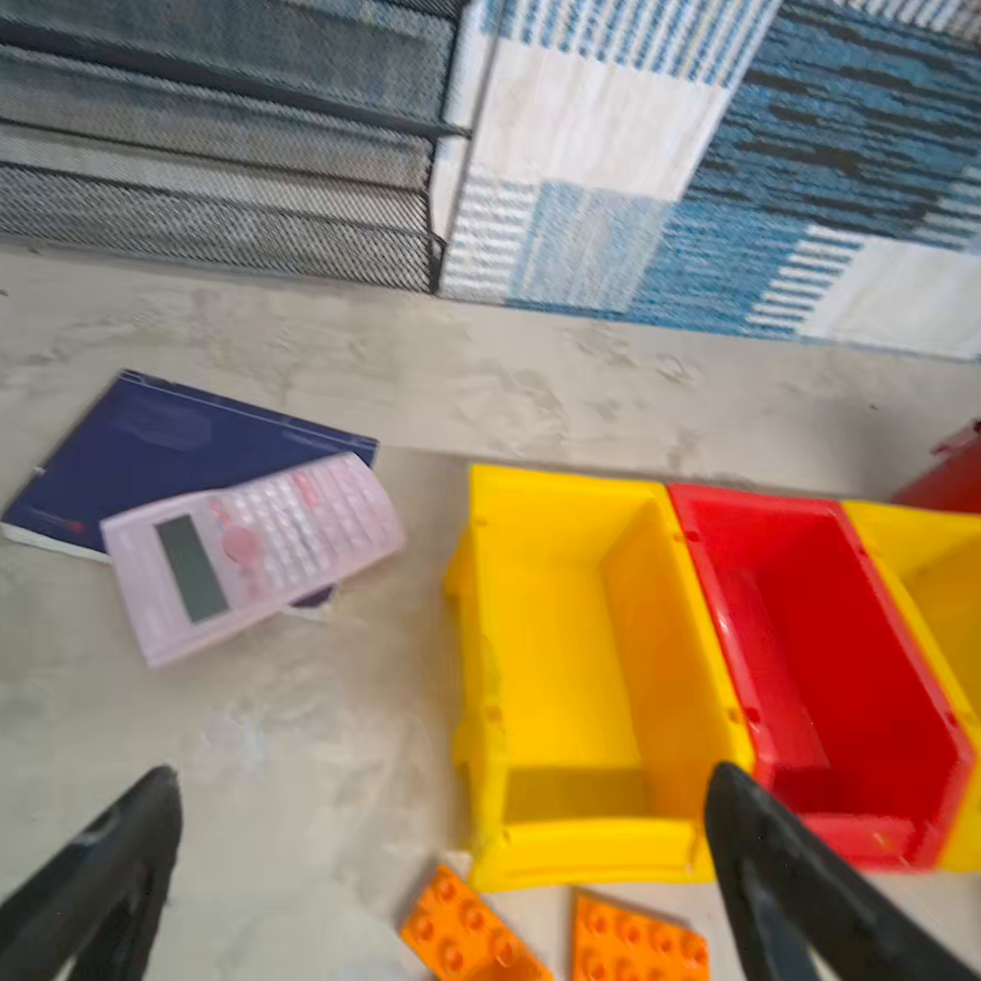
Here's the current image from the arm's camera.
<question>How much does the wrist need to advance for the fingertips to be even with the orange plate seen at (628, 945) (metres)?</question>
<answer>0.071m</answer>
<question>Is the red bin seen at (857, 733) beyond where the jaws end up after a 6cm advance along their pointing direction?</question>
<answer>Yep</answer>
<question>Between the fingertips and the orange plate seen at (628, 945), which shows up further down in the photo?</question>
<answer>The orange plate seen at (628, 945)</answer>
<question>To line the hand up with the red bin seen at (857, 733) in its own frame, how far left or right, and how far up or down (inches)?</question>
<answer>9.4in to the right, then 6.9in down</answer>
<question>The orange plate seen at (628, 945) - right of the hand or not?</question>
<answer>Yep</answer>
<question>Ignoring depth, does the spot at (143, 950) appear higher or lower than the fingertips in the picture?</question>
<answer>Lower</answer>
